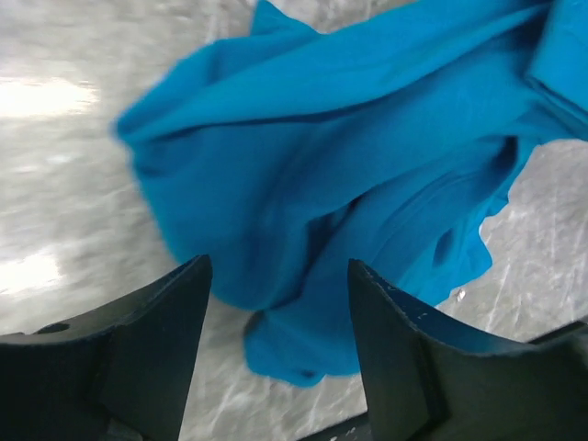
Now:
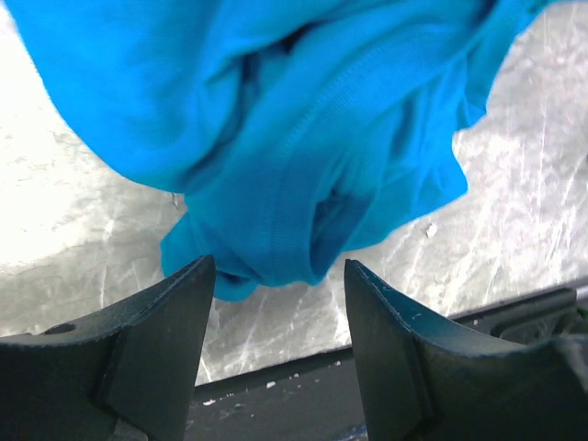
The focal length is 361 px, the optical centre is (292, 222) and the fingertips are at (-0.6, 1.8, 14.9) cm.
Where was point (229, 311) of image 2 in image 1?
[300, 390]
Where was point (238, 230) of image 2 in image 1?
[312, 334]
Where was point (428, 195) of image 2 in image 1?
[461, 277]
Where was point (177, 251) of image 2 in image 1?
[261, 350]
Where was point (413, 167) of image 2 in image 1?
[453, 268]
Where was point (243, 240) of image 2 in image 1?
[316, 341]
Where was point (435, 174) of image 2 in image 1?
[466, 259]
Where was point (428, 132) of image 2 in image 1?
[464, 239]
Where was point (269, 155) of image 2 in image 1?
[337, 281]
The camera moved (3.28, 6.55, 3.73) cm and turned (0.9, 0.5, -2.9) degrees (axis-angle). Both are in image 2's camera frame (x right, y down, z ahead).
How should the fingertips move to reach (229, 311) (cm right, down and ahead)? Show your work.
In image 1: (300, 390)
Lens distortion: small
With the camera's turn undone = (300, 390) rotated by (-0.9, -0.5, 2.9) degrees = (288, 397)
Disparity in y = 397 − 311 = 86 px
Pixels from centre = 397 − 222 = 175 px
Depth = (focal length × move down − pixels from centre × move ahead) / disparity = (361 × 6.55 − 175 × 3.73) / 86 = (2364.55 − 652.75) / 86 = 1711.8 / 86 = 19.9 cm
Right of the camera = (x − centre x) × depth / focal length = (229 − 292) × 19.9 / 361 = -3.5 cm
Down from the camera = (y − centre y) × depth / focal length = (311 − 222) × 19.9 / 361 = 4.9 cm
Offset = (right, down, depth) − fingertips = (-3.5, 4.9, 19.9) − (-0.6, 1.8, 14.9) = (-2.9, 3.1, 5.0) cm
If I closed now, would that point be between the fingertips? no
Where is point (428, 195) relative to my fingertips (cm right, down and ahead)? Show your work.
In image 1: (461, 277)
Lens distortion: small
With the camera's turn undone = (461, 277) rotated by (-0.9, -0.5, 2.9) degrees = (454, 291)
Disparity in y = 291 − 195 = 96 px
Pixels from centre = 291 − 222 = 69 px
Depth = (focal length × move down − pixels from centre × move ahead) / disparity = (361 × 6.55 − 69 × 3.73) / 96 = (2364.55 − 257.37) / 96 = 2107.18 / 96 = 21.9 cm
Right of the camera = (x − centre x) × depth / focal length = (428 − 292) × 21.9 / 361 = 8.3 cm
Down from the camera = (y − centre y) × depth / focal length = (195 − 222) × 21.9 / 361 = -1.6 cm
Offset = (right, down, depth) − fingertips = (8.3, -1.6, 21.9) − (-0.6, 1.8, 14.9) = (8.9, -3.4, 7.0) cm
If I closed now, would that point be between the fingertips? no
